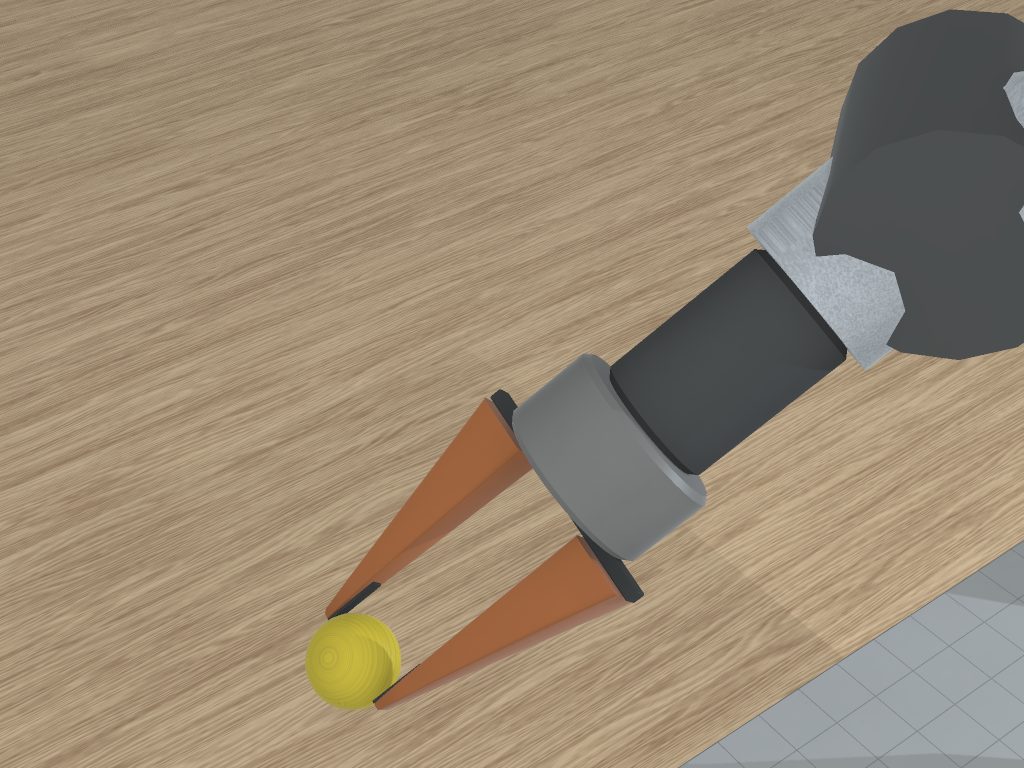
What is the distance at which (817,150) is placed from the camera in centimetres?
322.4

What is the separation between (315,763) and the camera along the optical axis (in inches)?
75.34

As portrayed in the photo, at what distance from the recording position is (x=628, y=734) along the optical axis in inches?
75.85

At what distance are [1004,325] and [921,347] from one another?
30 mm

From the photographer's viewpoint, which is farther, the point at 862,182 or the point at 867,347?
the point at 867,347

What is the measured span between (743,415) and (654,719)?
1504 millimetres

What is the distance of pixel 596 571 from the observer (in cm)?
52.5

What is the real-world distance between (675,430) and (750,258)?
0.072 metres

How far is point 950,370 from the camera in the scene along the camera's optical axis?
2541mm

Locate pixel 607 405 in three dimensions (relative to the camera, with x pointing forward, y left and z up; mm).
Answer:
(512, -36, -8)

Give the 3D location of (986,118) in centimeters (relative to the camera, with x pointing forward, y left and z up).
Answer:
(45.9, -15.8, 8.9)

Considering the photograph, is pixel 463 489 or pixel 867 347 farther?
pixel 463 489

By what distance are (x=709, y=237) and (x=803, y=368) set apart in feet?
8.110

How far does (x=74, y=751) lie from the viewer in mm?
1951

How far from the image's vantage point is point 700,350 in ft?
1.685

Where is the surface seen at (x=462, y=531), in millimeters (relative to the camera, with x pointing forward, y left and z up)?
(2267, 81, -243)

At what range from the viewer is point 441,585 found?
2172 mm

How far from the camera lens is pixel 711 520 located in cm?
225.8

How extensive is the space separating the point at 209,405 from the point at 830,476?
113.4 cm

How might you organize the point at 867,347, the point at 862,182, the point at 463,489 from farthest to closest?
the point at 463,489 > the point at 867,347 > the point at 862,182

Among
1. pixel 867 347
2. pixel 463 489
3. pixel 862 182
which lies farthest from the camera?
pixel 463 489

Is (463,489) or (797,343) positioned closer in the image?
(797,343)

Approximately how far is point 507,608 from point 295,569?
1.725 meters
